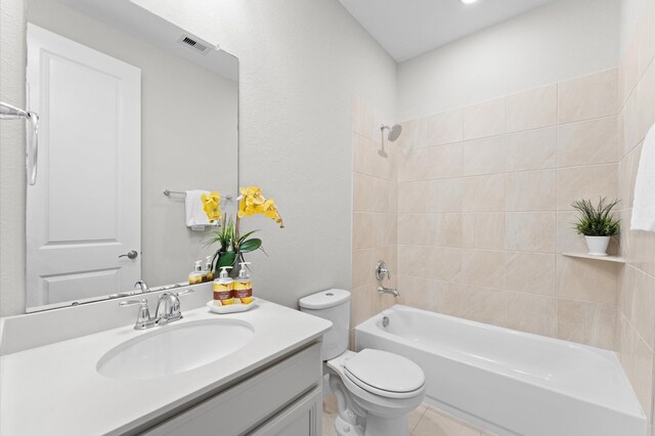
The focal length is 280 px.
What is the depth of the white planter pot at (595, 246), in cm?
163.4
